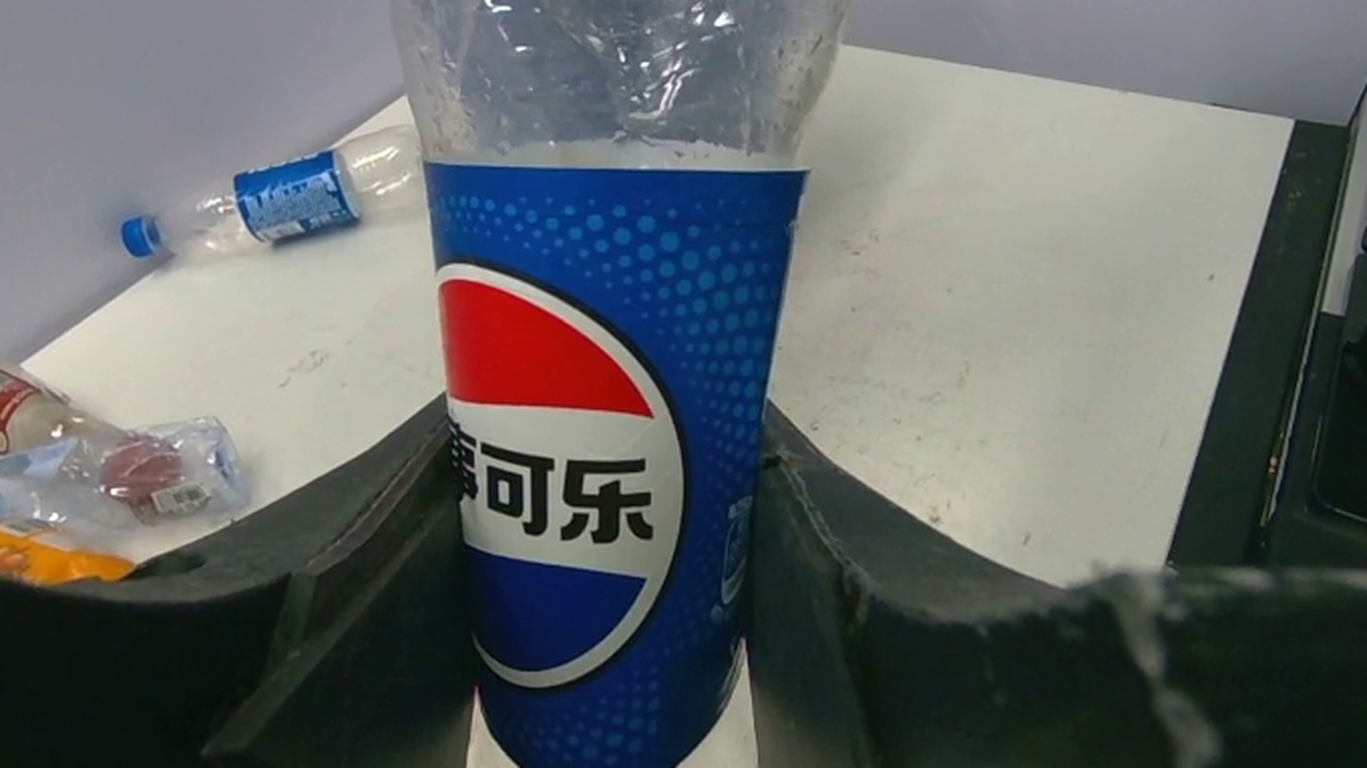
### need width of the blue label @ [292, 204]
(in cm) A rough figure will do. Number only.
5

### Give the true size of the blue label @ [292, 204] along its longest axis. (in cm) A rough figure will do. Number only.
8

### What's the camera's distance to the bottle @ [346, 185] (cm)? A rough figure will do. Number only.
65

